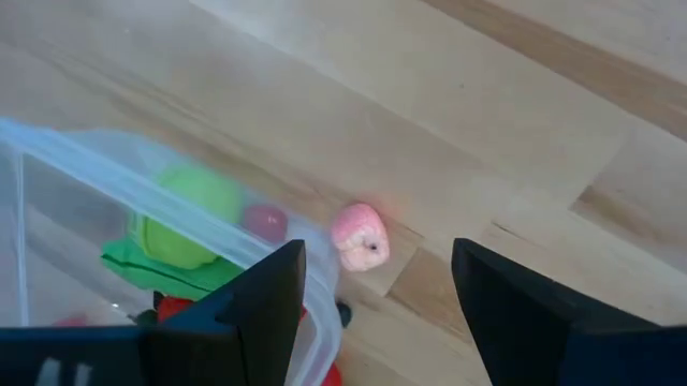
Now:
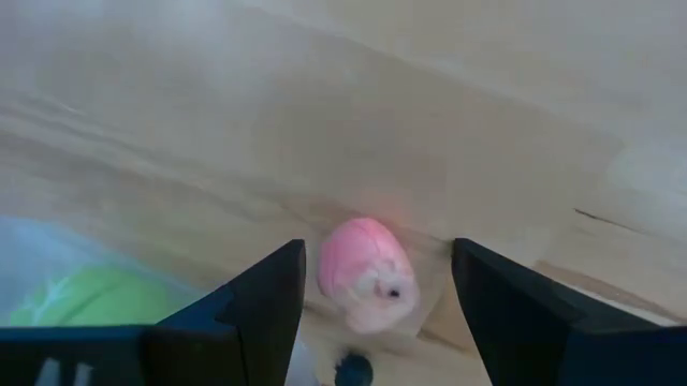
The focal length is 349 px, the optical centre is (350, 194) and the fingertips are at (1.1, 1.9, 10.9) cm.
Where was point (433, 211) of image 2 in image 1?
[408, 209]
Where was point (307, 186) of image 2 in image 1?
[330, 176]
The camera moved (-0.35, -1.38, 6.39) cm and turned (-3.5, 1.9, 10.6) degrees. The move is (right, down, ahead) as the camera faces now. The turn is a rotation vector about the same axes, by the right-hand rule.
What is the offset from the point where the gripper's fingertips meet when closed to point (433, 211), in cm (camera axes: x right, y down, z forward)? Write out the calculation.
Same point in image 1: (408, 209)
Lens distortion: small
With the camera's turn undone = (408, 209) rotated by (3.5, -1.9, -10.6) degrees = (396, 178)
Parallax in x = 396 − 433 = -37 px
Pixels from centre = 396 − 350 = 46 px
Depth = (focal length × move right − pixels from centre × move ahead) / parallax = (349 × (-0.35) − 46 × 6.39) / (-37) = (-122.15 − 293.94) / (-37) = -416.09 / (-37) = 11.2 cm
Right of the camera = (x − centre x) × depth / focal length = (433 − 350) × 11.2 / 349 = 2.7 cm
Down from the camera = (y − centre y) × depth / focal length = (211 − 194) × 11.2 / 349 = 0.5 cm
Offset = (right, down, depth) − fingertips = (2.7, 0.5, 11.2) − (1.1, 1.9, 10.9) = (1.6, -1.4, 0.3) cm
If I closed now, would that point be between the fingertips? maybe
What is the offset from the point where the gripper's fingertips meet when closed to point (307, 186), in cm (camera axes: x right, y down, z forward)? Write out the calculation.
Same point in image 1: (330, 176)
Lens distortion: small
With the camera's turn undone = (330, 176) rotated by (3.5, -1.9, -10.6) degrees = (313, 160)
Parallax in y = 160 − 186 = -26 px
Pixels from centre = 160 − 194 = -34 px
Depth = (focal length × move down − pixels from centre × move ahead) / parallax = (349 × (-1.38) − (-34) × 6.39) / (-26) = (-481.62 − (-217.26)) / (-26) = -264.36 / (-26) = 10.2 cm
Right of the camera = (x − centre x) × depth / focal length = (307 − 350) × 10.2 / 349 = -1.3 cm
Down from the camera = (y − centre y) × depth / focal length = (186 − 194) × 10.2 / 349 = -0.2 cm
Offset = (right, down, depth) − fingertips = (-1.3, -0.2, 10.2) − (1.1, 1.9, 10.9) = (-2.4, -2.1, -0.7) cm
If I closed now, would that point be between the fingertips? no
